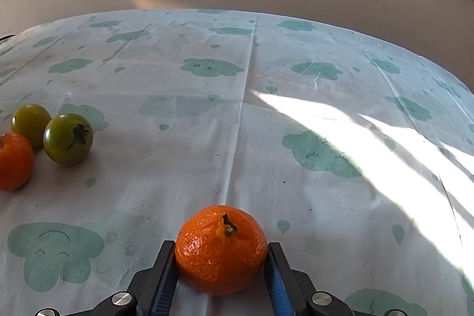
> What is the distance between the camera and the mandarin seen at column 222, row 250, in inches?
Somewhere near 3.8in.
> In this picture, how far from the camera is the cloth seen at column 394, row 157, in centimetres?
About 17.8cm from the camera.
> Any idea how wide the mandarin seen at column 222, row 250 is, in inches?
1.5in wide.
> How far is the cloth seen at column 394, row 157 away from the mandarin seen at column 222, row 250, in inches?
Approximately 6.6in.
